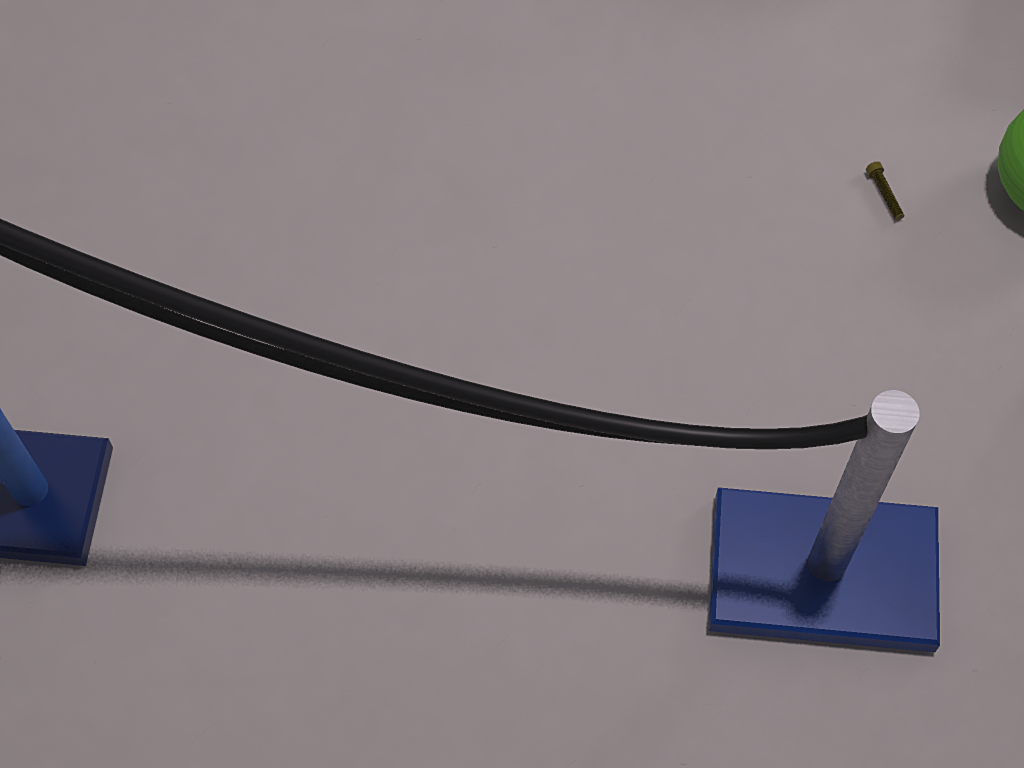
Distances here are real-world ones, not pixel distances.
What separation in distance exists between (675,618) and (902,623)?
10.9cm

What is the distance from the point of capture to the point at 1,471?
803 millimetres

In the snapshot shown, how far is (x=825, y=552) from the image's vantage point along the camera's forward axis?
0.792 meters

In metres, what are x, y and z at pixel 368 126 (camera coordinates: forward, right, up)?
(0.962, -0.082, 0.148)

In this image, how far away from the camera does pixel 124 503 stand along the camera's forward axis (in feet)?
2.813

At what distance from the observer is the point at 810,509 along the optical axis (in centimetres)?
83.7

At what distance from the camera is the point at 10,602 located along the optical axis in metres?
0.834

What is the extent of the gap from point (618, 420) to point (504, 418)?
0.048 meters

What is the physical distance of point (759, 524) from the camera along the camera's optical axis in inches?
32.82

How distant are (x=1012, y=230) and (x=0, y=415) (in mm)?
545

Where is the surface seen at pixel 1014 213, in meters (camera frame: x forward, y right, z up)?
(0.933, 0.280, 0.095)

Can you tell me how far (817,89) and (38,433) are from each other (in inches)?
18.79

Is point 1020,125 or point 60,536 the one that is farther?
point 1020,125

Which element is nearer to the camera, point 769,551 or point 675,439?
point 675,439

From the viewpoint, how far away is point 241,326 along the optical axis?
0.657m

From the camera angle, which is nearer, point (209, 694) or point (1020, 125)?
point (209, 694)

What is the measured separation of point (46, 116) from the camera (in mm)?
967
